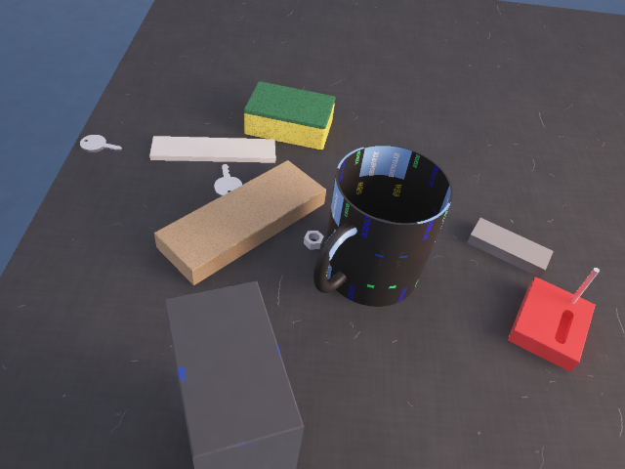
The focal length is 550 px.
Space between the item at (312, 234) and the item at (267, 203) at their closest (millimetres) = 21
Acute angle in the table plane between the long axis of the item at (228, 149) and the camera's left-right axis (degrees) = 4
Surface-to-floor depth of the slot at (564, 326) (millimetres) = 9
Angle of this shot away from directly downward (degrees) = 43
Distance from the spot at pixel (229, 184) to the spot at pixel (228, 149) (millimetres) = 52
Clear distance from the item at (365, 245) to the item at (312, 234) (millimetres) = 7
